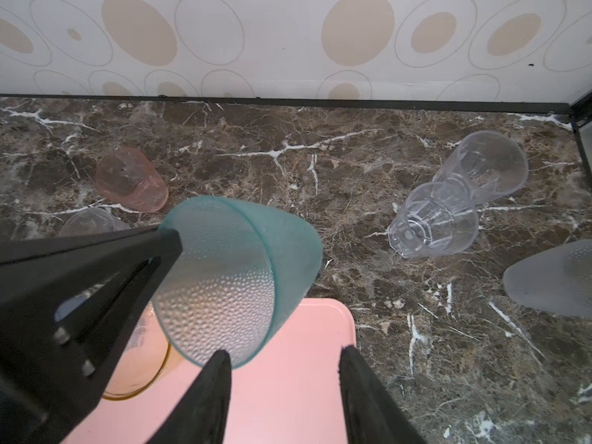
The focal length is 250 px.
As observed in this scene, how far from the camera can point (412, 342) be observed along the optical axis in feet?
1.127

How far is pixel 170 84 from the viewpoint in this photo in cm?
46.4

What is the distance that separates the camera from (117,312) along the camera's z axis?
0.114 meters

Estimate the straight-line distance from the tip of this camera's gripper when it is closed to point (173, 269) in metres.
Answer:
0.085

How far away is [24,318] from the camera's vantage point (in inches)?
2.80

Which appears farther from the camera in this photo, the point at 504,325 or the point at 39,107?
the point at 39,107

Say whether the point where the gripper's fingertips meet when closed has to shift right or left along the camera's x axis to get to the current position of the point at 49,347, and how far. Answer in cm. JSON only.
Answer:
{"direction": "left", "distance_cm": 7.7}

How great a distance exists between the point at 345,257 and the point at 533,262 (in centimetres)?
22.5

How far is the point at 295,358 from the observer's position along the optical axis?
33.4 centimetres

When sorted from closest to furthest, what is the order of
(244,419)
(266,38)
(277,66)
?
(244,419), (266,38), (277,66)

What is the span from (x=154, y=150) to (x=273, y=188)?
0.741 feet

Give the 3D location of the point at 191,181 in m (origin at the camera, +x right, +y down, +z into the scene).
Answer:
(-0.177, -0.065, 0.412)

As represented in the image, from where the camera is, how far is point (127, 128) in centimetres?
44.1

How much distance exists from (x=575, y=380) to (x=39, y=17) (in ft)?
2.895

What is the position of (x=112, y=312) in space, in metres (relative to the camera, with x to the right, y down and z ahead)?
(-0.087, 0.040, 0.114)

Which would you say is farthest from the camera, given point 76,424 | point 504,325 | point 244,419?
point 504,325

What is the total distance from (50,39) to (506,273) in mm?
779

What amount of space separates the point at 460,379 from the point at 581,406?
0.142 m

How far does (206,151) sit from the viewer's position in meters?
0.427

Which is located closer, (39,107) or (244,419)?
(244,419)

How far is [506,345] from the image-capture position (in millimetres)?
343

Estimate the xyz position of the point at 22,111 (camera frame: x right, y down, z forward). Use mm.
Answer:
(-527, -200, 453)

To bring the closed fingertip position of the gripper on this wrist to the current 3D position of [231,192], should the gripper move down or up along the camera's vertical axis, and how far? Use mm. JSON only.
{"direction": "up", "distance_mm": 94}

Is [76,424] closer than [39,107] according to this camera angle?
Yes

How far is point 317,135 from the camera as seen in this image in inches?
17.10

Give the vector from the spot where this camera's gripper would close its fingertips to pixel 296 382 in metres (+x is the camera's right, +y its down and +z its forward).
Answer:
(0.005, 0.146, 0.232)

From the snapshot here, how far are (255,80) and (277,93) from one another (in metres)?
0.047
